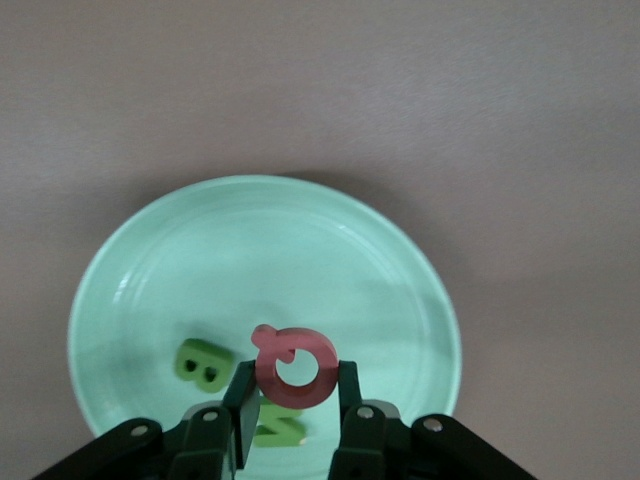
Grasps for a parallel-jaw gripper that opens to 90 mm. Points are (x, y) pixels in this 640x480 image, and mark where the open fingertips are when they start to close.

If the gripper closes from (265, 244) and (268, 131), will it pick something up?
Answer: Yes

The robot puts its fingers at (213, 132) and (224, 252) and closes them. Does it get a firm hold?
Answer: Yes

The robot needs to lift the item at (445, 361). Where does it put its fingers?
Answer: [[234, 121], [285, 257]]

